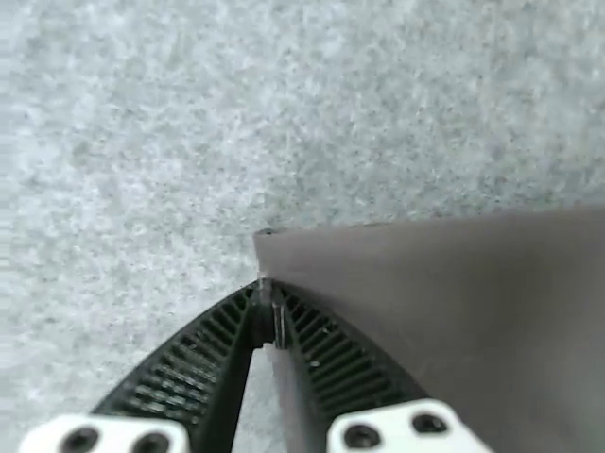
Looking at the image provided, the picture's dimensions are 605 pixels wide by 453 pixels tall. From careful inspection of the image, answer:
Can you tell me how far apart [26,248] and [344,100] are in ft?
0.34

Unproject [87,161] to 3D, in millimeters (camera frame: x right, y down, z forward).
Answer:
(-58, -17, 122)

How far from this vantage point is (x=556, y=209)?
12.8 centimetres

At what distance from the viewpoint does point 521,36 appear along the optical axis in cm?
11.8

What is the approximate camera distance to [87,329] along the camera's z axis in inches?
5.36

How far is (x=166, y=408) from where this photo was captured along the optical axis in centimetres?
8.0

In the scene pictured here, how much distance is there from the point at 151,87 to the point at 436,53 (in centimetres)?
7.8

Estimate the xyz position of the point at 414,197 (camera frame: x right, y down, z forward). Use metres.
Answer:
(0.036, -0.008, 0.128)

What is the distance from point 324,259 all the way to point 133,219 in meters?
0.06

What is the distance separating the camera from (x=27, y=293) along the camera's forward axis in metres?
0.13

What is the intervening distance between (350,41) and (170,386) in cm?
9.6

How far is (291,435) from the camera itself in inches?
5.83

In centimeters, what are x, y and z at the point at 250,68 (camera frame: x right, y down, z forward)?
(-1.2, -4.2, 11.8)

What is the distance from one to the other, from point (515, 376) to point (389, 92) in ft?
0.33

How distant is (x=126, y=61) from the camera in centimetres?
11.6

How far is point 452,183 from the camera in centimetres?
12.8

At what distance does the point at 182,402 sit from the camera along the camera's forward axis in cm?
8.2

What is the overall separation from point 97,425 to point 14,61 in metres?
0.10
